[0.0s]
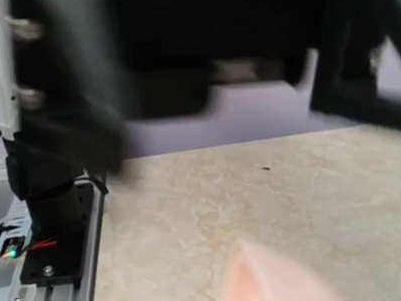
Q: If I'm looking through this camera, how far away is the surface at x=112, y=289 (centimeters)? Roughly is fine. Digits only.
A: 52
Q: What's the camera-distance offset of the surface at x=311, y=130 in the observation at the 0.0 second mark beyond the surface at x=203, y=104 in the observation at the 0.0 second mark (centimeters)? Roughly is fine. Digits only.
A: 65
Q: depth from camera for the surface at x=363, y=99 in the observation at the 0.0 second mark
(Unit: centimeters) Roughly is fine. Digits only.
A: 16
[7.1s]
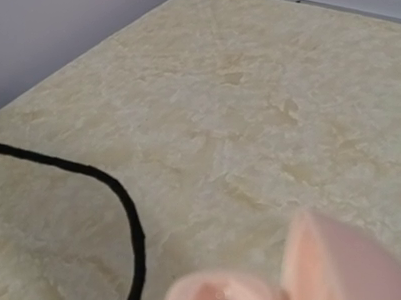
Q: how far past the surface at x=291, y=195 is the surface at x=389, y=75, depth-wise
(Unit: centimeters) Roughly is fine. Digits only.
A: 9
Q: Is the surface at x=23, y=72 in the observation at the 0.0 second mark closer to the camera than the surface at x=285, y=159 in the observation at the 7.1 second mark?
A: Yes.
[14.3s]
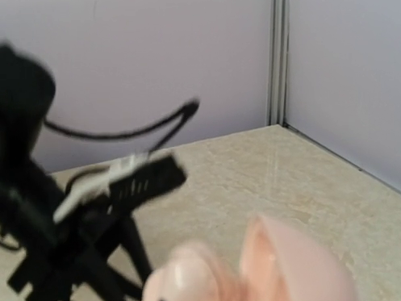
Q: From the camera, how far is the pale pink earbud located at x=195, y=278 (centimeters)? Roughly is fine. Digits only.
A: 8
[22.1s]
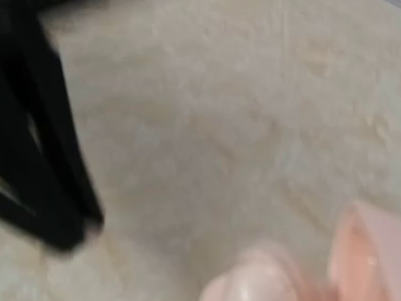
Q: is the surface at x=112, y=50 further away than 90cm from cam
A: No.
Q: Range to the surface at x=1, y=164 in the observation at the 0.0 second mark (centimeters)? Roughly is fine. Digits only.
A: 79
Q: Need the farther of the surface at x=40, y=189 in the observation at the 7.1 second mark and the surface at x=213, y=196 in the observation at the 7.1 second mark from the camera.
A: surface at x=40, y=189 in the observation at the 7.1 second mark
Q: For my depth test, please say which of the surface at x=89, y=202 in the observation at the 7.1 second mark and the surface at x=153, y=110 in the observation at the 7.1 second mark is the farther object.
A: surface at x=153, y=110 in the observation at the 7.1 second mark
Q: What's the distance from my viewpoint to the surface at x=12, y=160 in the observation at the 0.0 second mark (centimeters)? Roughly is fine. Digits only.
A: 53
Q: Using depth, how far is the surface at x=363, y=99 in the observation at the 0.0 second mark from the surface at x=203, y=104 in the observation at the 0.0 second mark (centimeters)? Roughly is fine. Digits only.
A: 5
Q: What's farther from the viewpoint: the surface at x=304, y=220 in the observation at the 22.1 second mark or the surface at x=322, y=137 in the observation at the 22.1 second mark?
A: surface at x=322, y=137 in the observation at the 22.1 second mark
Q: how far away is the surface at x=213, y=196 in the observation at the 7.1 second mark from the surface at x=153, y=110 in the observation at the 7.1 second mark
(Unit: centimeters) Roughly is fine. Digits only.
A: 20
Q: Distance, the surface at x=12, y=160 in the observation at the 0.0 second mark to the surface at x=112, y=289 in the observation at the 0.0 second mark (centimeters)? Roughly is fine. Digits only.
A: 18
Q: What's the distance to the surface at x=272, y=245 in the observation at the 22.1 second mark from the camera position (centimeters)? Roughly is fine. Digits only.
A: 39
